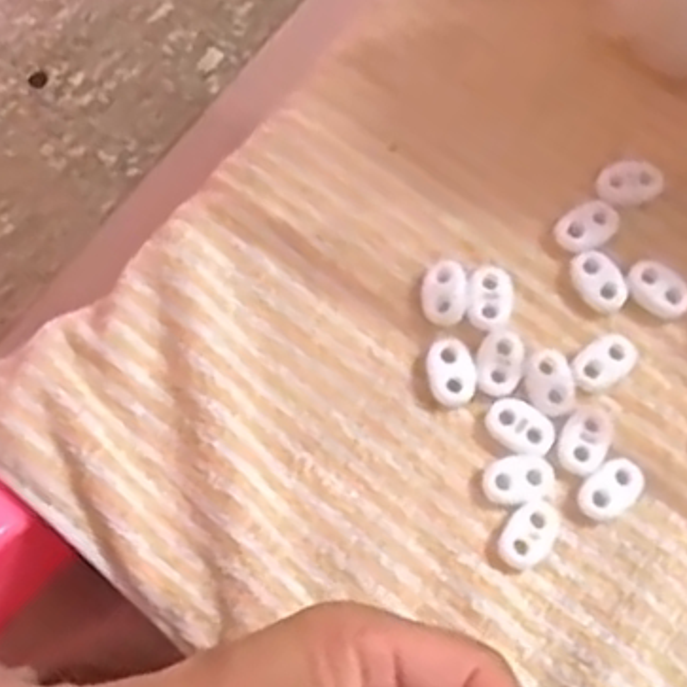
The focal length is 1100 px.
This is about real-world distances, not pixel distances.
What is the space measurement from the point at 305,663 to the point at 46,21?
33.15 inches

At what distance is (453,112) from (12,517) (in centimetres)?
20.9

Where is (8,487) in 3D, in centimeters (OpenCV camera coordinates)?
(-11.1, 4.8, 35.9)

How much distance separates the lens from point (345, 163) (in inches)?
15.32

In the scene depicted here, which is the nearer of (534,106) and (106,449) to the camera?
(106,449)

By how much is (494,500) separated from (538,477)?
0.051 ft

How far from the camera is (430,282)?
370 mm

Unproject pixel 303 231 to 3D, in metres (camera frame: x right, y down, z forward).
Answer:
(-0.014, -0.039, 0.384)

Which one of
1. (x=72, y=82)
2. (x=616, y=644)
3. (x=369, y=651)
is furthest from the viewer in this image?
(x=72, y=82)

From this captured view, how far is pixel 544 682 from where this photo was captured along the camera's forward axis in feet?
1.117

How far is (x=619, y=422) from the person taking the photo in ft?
1.182

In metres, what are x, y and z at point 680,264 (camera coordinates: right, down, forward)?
(0.113, -0.027, 0.374)

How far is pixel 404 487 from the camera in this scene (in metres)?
0.356

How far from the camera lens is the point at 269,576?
1.137 ft

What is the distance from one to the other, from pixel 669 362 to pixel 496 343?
0.057m

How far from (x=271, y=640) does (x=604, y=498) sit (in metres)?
0.120

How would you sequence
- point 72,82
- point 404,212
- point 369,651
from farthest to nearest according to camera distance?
point 72,82
point 404,212
point 369,651

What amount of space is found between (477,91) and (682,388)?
0.129m

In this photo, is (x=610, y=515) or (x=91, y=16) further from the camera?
(x=91, y=16)

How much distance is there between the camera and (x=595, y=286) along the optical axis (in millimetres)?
372

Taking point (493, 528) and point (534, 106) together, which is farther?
point (534, 106)

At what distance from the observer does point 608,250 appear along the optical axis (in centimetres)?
37.4

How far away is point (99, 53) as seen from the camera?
972 mm
